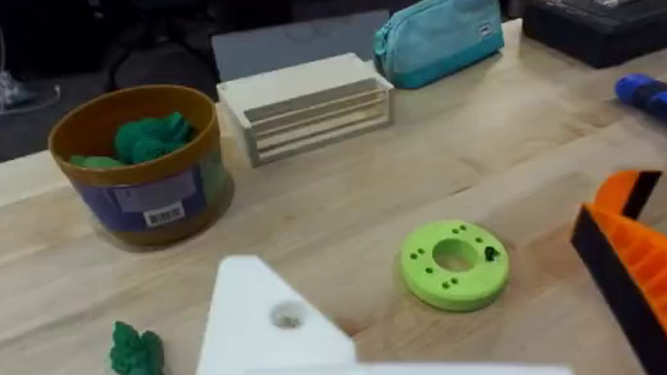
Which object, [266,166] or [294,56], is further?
[294,56]

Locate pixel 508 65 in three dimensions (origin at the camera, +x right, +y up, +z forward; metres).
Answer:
(0.263, 0.184, 0.697)

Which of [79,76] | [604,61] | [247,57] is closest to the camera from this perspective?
[604,61]

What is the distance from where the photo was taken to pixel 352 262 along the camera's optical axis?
413 mm

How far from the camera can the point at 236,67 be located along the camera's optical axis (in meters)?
1.417

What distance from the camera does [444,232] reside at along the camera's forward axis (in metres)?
0.407

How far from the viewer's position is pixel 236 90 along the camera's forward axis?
55.8 cm

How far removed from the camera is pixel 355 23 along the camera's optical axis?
4.853 feet

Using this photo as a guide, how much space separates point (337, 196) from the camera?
48.3 cm

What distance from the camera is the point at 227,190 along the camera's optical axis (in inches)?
19.78

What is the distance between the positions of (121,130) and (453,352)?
1.085 feet

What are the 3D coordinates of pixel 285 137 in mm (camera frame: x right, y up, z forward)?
(-55, 58, 549)

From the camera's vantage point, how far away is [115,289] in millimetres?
405

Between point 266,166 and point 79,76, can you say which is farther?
point 79,76

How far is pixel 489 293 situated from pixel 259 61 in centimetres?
121.2

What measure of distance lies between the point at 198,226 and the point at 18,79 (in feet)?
9.352

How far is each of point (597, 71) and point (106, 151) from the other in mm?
649

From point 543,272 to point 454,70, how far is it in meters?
0.380

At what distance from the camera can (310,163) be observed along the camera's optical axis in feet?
1.745

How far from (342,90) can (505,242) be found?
10.31 inches

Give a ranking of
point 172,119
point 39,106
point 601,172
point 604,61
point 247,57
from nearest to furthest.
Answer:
point 172,119
point 601,172
point 604,61
point 247,57
point 39,106

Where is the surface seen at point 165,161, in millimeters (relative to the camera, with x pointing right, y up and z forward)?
(-133, 20, 381)

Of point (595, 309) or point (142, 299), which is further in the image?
point (142, 299)
